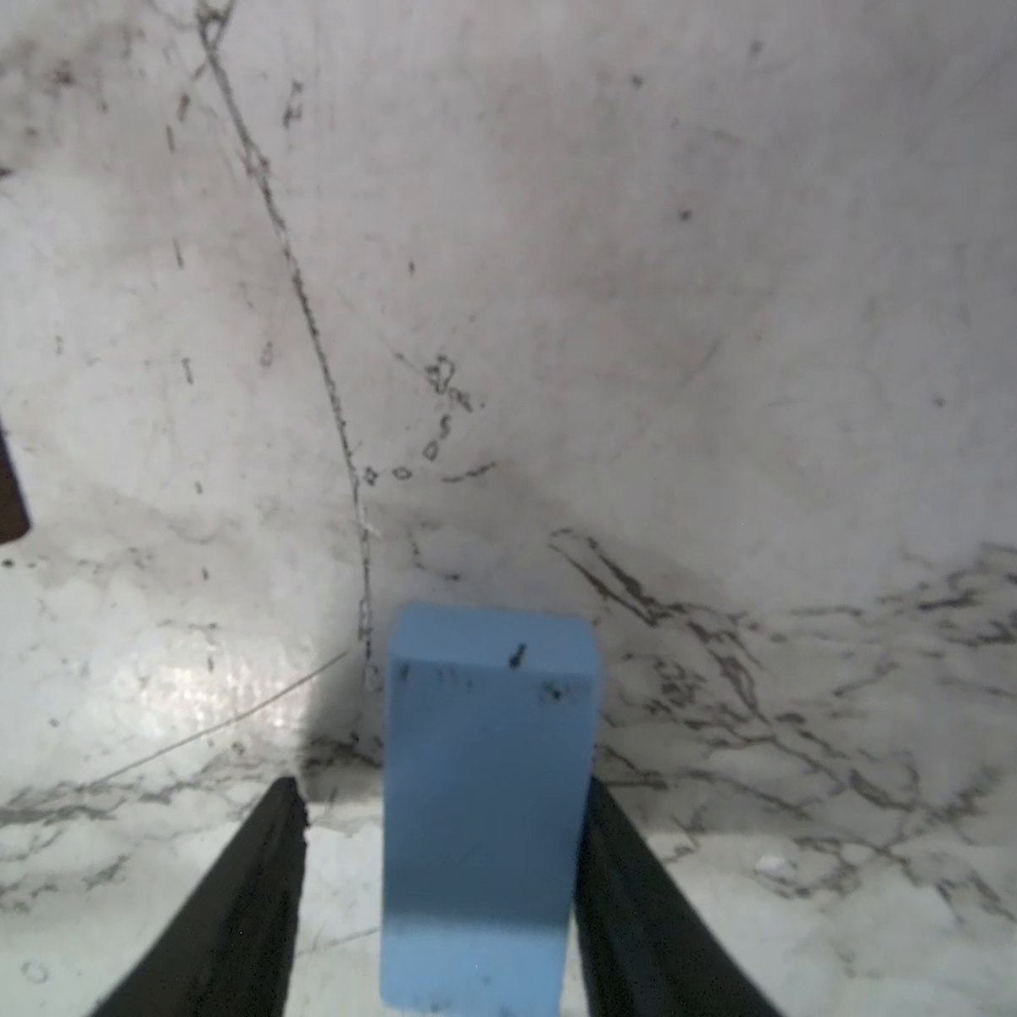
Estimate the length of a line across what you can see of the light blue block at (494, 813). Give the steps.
Real span ≈ 2.7 cm
Endpoints: (385, 805), (581, 821)
Apparent span = √((581 − 385)² + (821 − 805)²) = 197 px
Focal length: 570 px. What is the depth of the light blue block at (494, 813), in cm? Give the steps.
Depth = focal length × real span / apparent span = 570 × 2.7 / 197 = 7.8 cm
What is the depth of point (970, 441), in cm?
7.6
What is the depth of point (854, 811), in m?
0.092
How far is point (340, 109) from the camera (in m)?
0.073
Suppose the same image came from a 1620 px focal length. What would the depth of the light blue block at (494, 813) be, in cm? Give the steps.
Depth = focal length × real span / apparent span = 1620 × 2.7 / 197 = 22.2 cm
